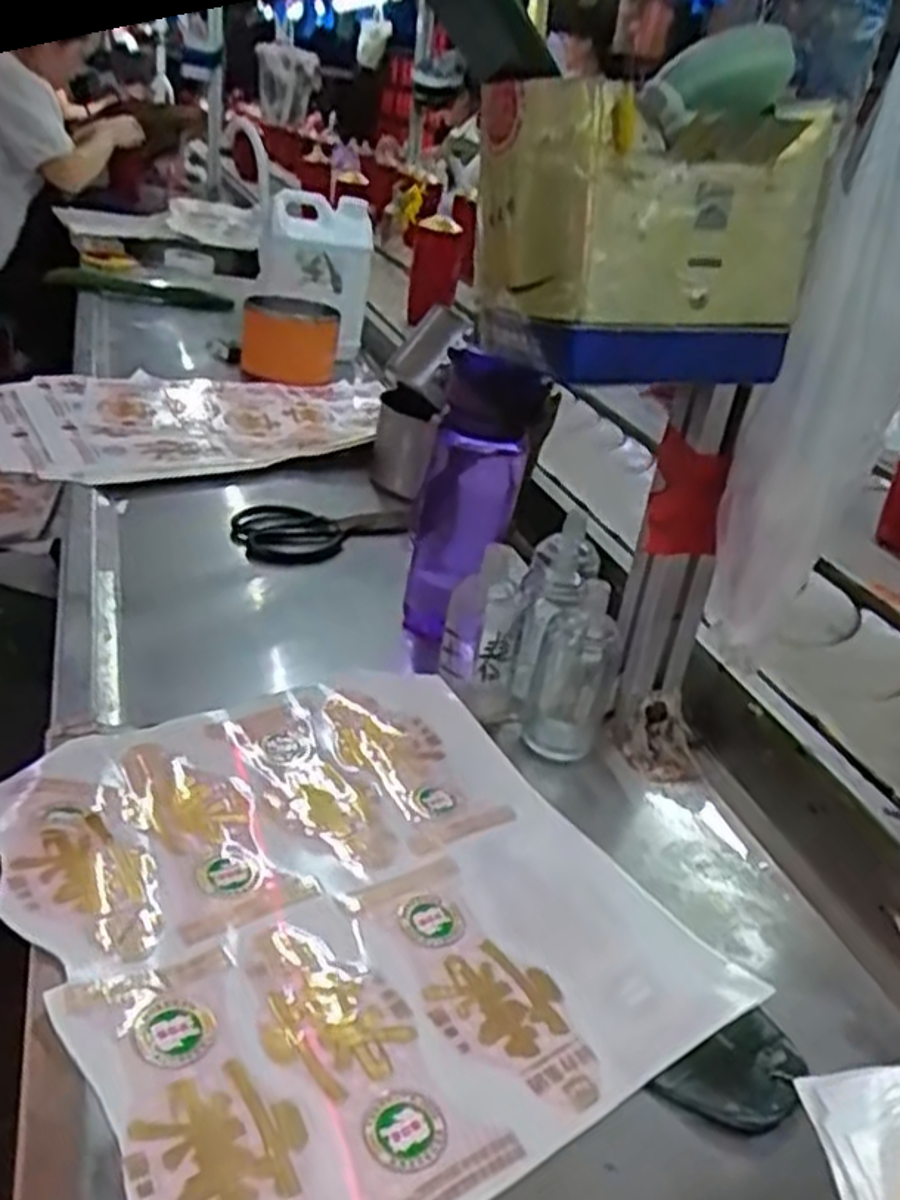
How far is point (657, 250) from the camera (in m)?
0.451
